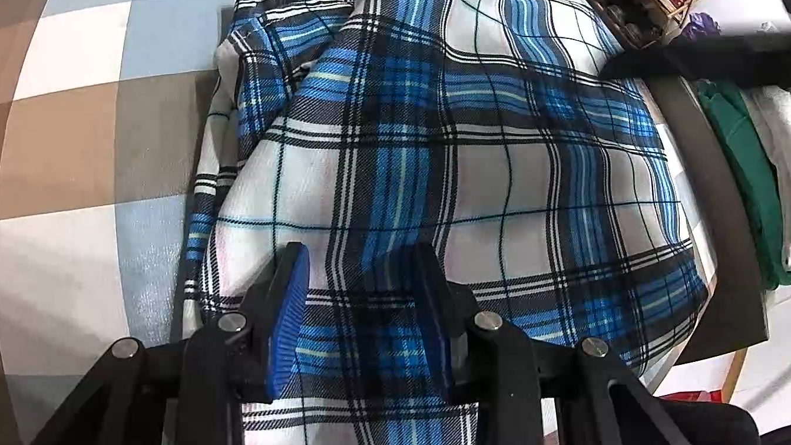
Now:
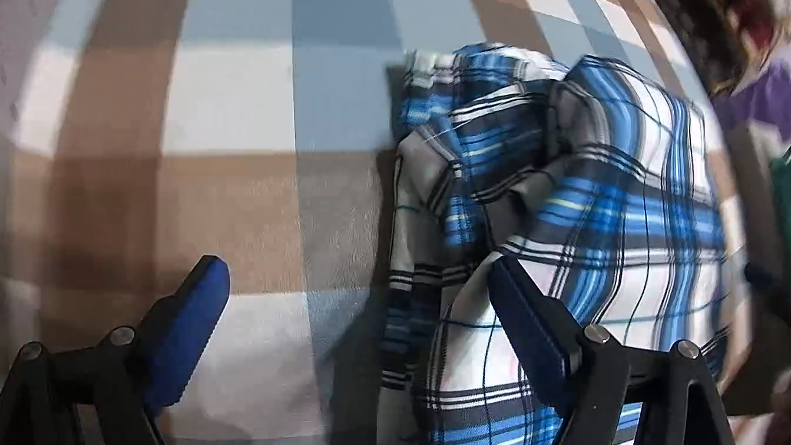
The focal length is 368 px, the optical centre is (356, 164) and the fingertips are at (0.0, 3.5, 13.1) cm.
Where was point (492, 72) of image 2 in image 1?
out of view
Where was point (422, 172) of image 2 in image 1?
[229, 74]
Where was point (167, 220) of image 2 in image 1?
[7, 154]
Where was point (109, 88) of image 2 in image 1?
out of view
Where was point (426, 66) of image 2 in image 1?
out of view
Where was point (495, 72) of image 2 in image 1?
out of view
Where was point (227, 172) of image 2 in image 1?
[58, 106]
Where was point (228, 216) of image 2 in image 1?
[53, 143]
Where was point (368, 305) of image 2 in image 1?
[178, 214]
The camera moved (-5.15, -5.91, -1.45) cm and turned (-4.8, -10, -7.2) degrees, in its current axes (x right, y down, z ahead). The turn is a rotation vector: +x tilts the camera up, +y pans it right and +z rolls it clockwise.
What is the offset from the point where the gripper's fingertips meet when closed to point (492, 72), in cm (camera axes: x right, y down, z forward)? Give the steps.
In image 1: out of view, so can't triangulate
Depth by eye ≈ 18.5 cm
Right of the camera ≈ 7.4 cm
Down from the camera ≈ -5.0 cm
Offset = (right, down, depth) − fingertips = (7.4, -5.0, 18.5) − (0.0, 3.5, 13.1) = (7.4, -8.5, 5.4) cm
Is that point where the fingertips would close? no
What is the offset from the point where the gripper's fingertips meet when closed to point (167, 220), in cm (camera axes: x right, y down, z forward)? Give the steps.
In image 1: (7, 154)
Lens distortion: too large to triangulate
Depth by eye ≈ 15.1 cm
Right of the camera ≈ -8.6 cm
Down from the camera ≈ 2.5 cm
Offset = (right, down, depth) − fingertips = (-8.6, 2.5, 15.1) − (0.0, 3.5, 13.1) = (-8.6, -1.0, 2.0) cm
Is that point where the fingertips would close? no
